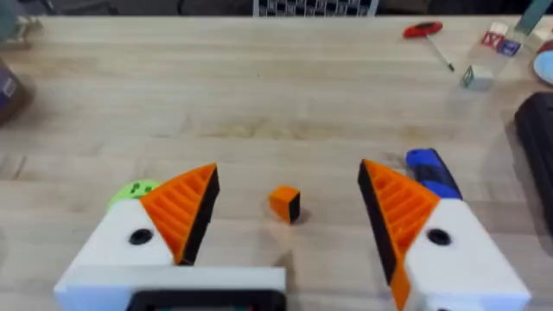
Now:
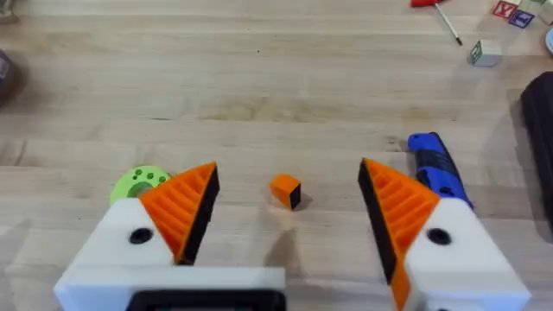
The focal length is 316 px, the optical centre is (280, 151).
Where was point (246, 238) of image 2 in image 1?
[243, 254]
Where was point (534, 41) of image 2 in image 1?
[522, 68]
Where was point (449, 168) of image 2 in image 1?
[448, 182]
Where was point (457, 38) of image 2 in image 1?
[449, 64]
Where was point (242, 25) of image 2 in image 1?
[244, 51]
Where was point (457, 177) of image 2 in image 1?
[456, 190]
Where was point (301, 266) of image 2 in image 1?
[301, 281]
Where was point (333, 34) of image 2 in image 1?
[331, 60]
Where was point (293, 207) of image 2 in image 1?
[292, 221]
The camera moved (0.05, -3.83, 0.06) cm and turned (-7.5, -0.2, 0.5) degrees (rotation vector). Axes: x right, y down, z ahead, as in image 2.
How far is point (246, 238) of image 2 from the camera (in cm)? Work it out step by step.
Match in image 1: (243, 254)
Lens distortion: small
Without the rotation = (243, 254) rotated by (7.5, 0.2, -0.5) degrees = (246, 210)
Disparity in y = 210 - 238 = -28 px
Pixels from centre = 210 - 151 = 59 px
Depth = (focal length * move down - pixels from centre * move ahead) / disparity = (316 * (-3.83) - 59 * 0.06) / (-28) = (-1210.28 - 3.54) / (-28) = -1213.82 / (-28) = 43.4 cm
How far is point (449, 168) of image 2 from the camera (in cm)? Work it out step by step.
Match in image 1: (448, 182)
Lens distortion: small
Without the rotation = (448, 182) rotated by (7.5, 0.2, -0.5) degrees = (449, 139)
Disparity in y = 139 - 168 = -29 px
Pixels from centre = 139 - 151 = -12 px
Depth = (focal length * move down - pixels from centre * move ahead) / disparity = (316 * (-3.83) - (-12) * 0.06) / (-29) = (-1210.28 - (-0.72)) / (-29) = -1209.56 / (-29) = 41.7 cm
